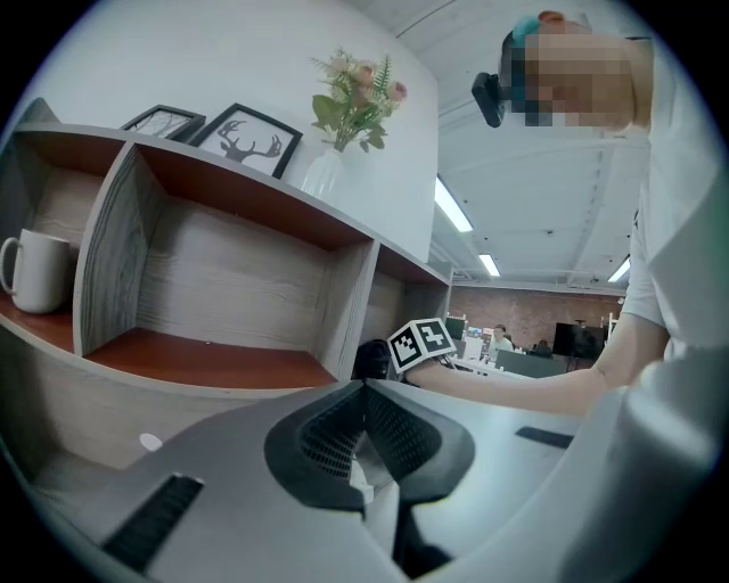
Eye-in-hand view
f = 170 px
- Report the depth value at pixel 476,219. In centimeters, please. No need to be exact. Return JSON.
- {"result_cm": 240}
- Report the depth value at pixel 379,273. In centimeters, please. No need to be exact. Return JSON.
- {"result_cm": 42}
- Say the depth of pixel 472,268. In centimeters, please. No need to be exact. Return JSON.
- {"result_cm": 422}
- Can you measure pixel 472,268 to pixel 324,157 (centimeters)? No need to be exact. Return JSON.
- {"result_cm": 502}
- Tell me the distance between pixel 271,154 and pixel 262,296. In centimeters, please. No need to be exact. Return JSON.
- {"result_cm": 24}
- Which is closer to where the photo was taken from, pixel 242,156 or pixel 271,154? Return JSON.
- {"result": "pixel 242,156"}
